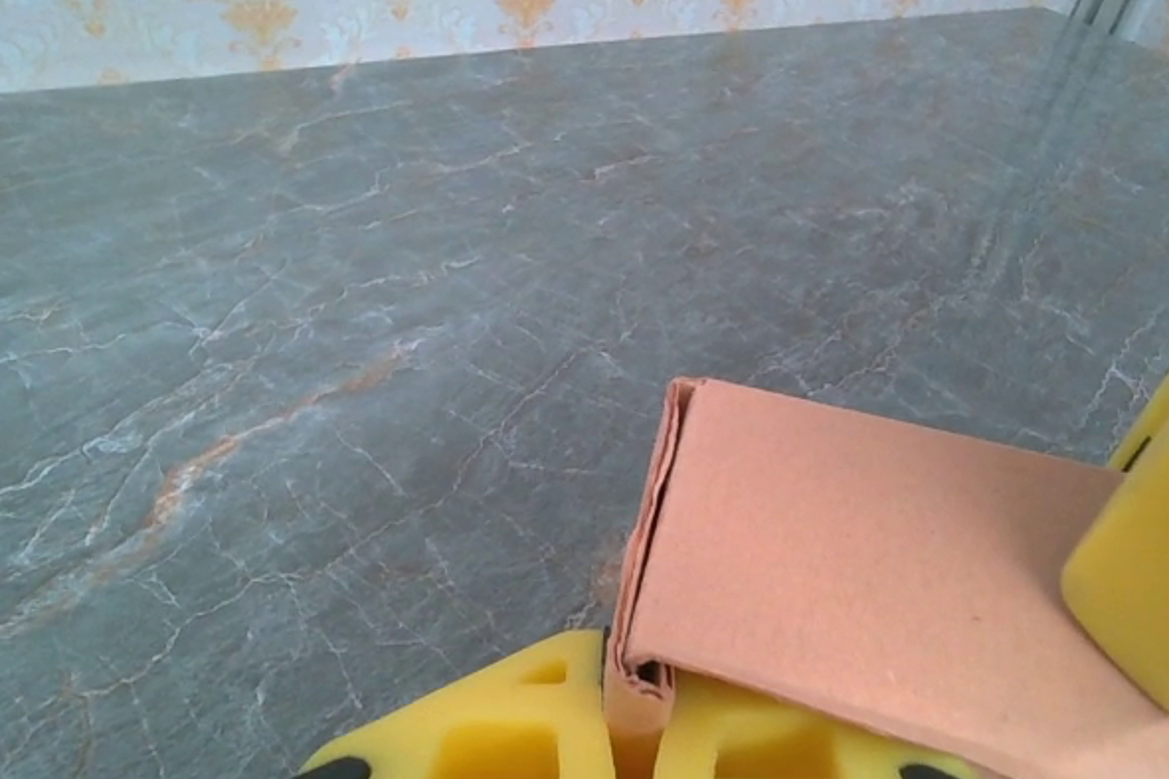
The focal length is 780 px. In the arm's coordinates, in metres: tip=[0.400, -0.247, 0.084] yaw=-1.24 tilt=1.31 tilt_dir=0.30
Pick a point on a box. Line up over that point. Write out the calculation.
Box: pixel (891, 568)
Going straight down, the gripper lands at: (633, 677)
Offset right in the picture ~ 0.022 m
Offset up in the picture ~ -0.002 m
Picture right, in the arm's axes = (cos(yaw), sin(yaw)) = (cos(-1.24), sin(-1.24)) = (0.325, -0.946)
Picture up, in the arm's axes = (-sin(yaw), cos(yaw)) = (0.946, 0.325)
Move = offset right * picture right + offset up * picture up = 0.022 * (0.325, -0.946) + (-0.002) * (0.946, 0.325) = (0.005, -0.021) m
Goal = tip + move = (0.400, -0.247) + (0.005, -0.021) = (0.405, -0.268) m
Length of the move = sqrt(0.005**2 + (-0.021)**2) = 0.022 m
Lined up to begin with (within 0.02 m)? 0.022 >= 0.02, so no
